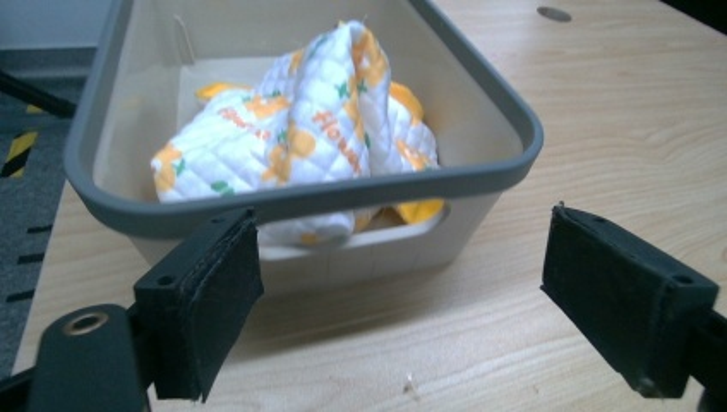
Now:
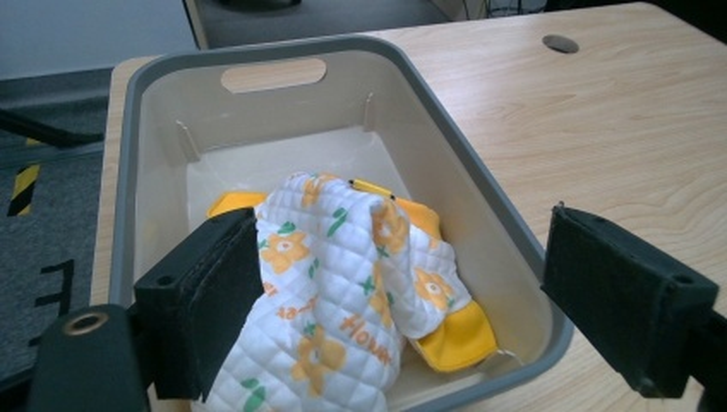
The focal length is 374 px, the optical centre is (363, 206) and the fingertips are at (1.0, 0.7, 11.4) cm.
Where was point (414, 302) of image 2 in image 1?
[389, 144]
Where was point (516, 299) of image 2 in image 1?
[492, 155]
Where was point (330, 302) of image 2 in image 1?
[305, 101]
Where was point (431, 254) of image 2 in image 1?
[411, 131]
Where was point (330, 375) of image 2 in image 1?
[298, 162]
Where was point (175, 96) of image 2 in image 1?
out of view
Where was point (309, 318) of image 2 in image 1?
[283, 125]
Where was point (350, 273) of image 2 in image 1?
[326, 77]
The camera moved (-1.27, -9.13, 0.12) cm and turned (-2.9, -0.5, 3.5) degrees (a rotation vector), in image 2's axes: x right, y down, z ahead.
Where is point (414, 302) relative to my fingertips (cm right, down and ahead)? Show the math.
Same point in image 1: (389, 144)
Lens distortion: small
Corrected for the turn = (389, 144) rotated by (2.9, 0.5, -3.5) degrees = (388, 123)
Shift in y = 123 - 302 = -179 px
Pixels from centre = 123 - 206 = -83 px
Depth = (focal length * move down - pixels from centre * move ahead) / shift = (374 * (-9.13) - (-83) * 0.12) / (-179) = (-3414.62 - (-9.96)) / (-179) = -3404.66 / (-179) = 19.0 cm
Right of the camera = (x - centre x) * depth / focal length = (414 - 363) * 19.0 / 374 = 2.6 cm
Down from the camera = (y - centre y) * depth / focal length = (302 - 206) * 19.0 / 374 = 4.9 cm
Offset = (right, down, depth) - fingertips = (2.6, 4.9, 19.0) - (1.0, 0.7, 11.4) = (1.6, 4.2, 7.6) cm
Between the fingers? no
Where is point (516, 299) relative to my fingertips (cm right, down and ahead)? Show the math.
Same point in image 1: (492, 155)
Lens distortion: small
Corrected for the turn = (492, 155) rotated by (2.9, 0.5, -3.5) degrees = (493, 127)
Shift in y = 127 - 299 = -172 px
Pixels from centre = 127 - 206 = -79 px
Depth = (focal length * move down - pixels from centre * move ahead) / shift = (374 * (-9.13) - (-79) * 0.12) / (-172) = (-3414.62 - (-9.48)) / (-172) = -3405.14 / (-172) = 19.8 cm
Right of the camera = (x - centre x) * depth / focal length = (516 - 363) * 19.8 / 374 = 8.1 cm
Down from the camera = (y - centre y) * depth / focal length = (299 - 206) * 19.8 / 374 = 4.9 cm
Offset = (right, down, depth) - fingertips = (8.1, 4.9, 19.8) - (1.0, 0.7, 11.4) = (7.1, 4.2, 8.4) cm
Between the fingers? no
